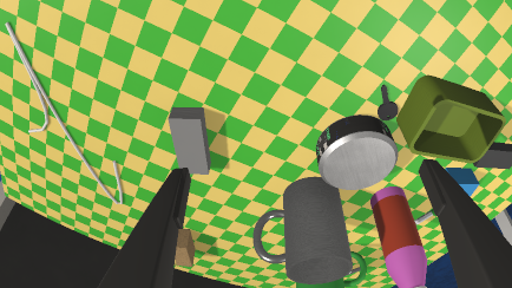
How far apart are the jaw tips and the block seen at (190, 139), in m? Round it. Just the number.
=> 0.23
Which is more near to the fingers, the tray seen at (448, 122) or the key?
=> key
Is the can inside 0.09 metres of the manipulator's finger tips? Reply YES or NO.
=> NO
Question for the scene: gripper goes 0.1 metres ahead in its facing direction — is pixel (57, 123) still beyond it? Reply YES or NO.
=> YES
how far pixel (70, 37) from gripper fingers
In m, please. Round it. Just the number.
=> 0.28
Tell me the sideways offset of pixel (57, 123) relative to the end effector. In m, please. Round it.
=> 0.27 left
